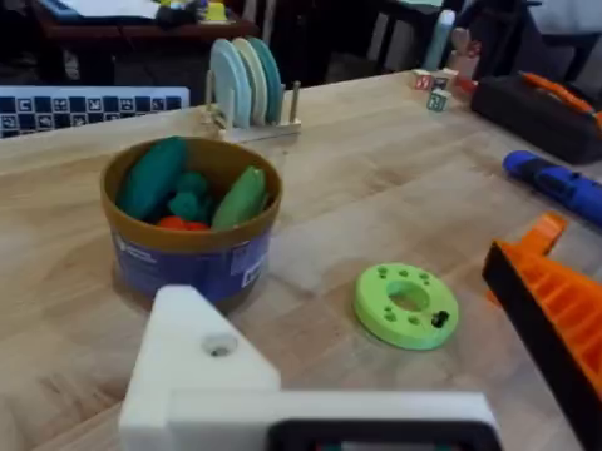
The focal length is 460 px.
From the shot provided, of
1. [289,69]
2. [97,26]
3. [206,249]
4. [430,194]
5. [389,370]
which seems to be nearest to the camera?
[206,249]

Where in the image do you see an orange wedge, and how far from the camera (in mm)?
(570, 327), 130 mm

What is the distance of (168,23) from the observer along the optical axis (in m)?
1.367

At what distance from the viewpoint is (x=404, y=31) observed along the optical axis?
295.0cm

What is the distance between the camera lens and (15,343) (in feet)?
1.027

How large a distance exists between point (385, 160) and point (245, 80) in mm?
221

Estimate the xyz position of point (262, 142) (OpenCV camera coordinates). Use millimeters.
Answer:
(-53, -115, 629)

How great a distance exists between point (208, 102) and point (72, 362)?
42.8cm

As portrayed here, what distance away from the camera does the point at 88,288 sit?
1.198 feet

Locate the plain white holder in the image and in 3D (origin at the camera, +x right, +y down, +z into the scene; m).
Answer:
[193, 363], at (-0.024, 0.031, 0.100)

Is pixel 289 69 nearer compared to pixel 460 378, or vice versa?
pixel 460 378

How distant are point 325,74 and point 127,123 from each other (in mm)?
2179

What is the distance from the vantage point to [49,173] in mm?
487

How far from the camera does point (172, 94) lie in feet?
5.032

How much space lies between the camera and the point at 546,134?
750mm

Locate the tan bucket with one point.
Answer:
(193, 226)

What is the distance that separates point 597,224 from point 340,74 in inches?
82.45

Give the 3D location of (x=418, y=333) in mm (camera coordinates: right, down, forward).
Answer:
(92, 85, 364)

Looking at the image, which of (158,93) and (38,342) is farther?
(158,93)

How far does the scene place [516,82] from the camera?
83.3cm
